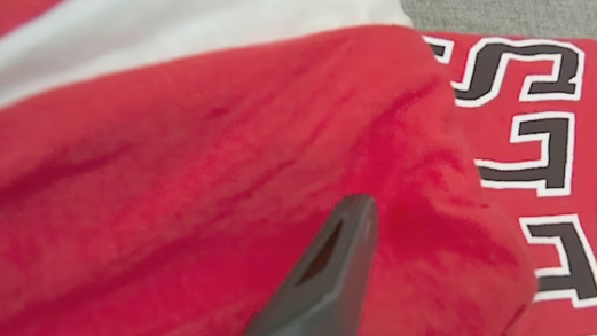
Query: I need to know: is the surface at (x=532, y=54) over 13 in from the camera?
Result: no
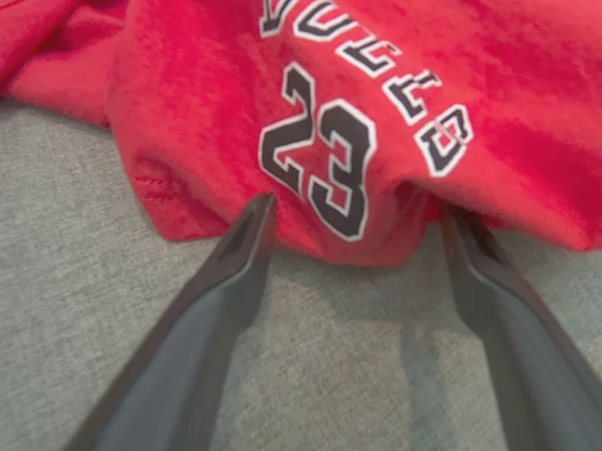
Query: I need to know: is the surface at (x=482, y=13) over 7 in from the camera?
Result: no
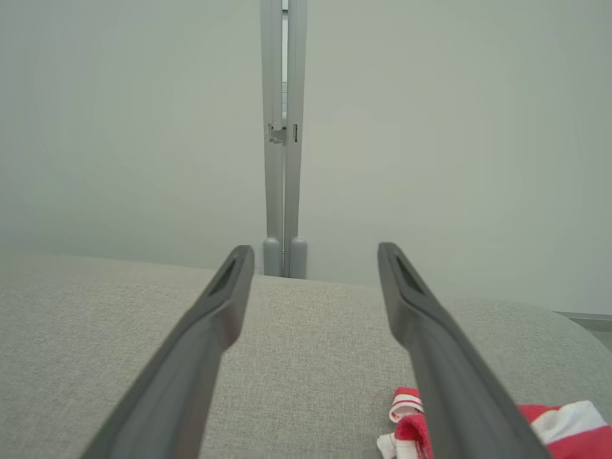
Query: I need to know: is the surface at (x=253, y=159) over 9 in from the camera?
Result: yes
